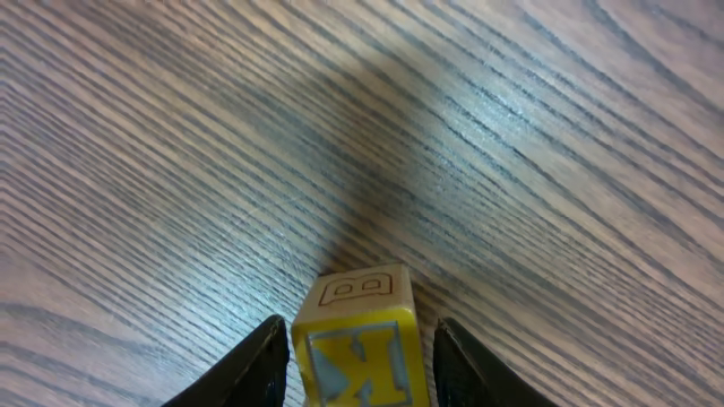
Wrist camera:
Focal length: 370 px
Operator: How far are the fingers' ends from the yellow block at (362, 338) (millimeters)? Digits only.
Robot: 11
